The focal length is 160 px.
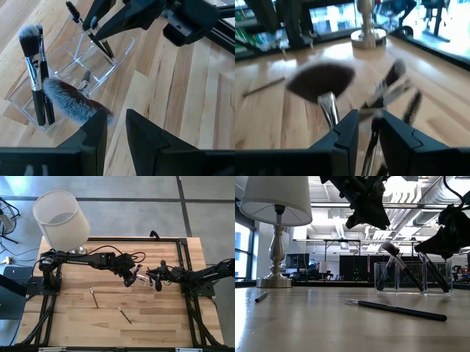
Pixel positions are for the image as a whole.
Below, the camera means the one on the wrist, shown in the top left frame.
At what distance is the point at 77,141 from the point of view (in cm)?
6.0

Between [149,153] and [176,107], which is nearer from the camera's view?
[149,153]

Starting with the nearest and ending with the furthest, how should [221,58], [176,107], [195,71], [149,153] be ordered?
[149,153] < [176,107] < [195,71] < [221,58]

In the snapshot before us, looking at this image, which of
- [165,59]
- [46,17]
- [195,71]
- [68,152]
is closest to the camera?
[68,152]

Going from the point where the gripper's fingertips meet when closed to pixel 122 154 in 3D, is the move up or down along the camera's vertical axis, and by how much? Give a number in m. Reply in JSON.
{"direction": "down", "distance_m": 0.092}

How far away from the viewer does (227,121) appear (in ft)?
1.276

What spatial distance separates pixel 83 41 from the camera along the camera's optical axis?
300 mm

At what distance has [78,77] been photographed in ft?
0.903

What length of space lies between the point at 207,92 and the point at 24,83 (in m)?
0.387

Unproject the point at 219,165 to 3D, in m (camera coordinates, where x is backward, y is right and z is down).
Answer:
(-0.038, 0.023, 0.018)

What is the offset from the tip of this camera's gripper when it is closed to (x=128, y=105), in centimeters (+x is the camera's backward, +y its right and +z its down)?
(-19.0, 2.0, 1.3)

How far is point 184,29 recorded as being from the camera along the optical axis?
0.630 ft

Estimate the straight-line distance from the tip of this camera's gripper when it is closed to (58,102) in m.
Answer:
0.058

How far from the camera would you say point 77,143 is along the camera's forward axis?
0.193ft

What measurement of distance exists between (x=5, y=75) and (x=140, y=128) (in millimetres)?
242

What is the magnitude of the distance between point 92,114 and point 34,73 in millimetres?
81

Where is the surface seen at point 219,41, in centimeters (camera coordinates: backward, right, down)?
(-45.3, 27.6, -12.6)

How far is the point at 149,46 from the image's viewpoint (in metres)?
0.361

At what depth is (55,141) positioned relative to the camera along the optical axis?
0.764 ft

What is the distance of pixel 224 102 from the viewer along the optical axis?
1.323ft

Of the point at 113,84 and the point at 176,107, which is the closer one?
the point at 113,84

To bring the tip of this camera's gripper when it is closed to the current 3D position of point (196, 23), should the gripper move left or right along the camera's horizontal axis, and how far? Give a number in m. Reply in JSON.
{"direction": "right", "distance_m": 0.085}

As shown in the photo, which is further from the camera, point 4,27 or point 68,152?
point 4,27

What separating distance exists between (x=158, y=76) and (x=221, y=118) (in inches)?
7.24

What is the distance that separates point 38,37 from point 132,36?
0.240 metres

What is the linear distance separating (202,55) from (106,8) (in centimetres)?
32.6

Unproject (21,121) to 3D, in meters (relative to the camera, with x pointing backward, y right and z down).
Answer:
(-0.222, -0.142, 0.049)
